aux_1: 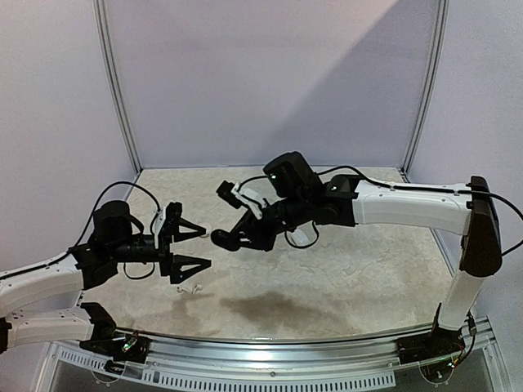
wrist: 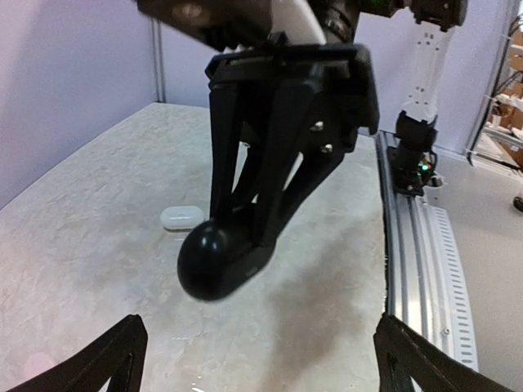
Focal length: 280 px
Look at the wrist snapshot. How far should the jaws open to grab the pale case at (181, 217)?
Around 0.039 metres

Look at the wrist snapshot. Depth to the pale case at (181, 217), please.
Around 0.400 metres

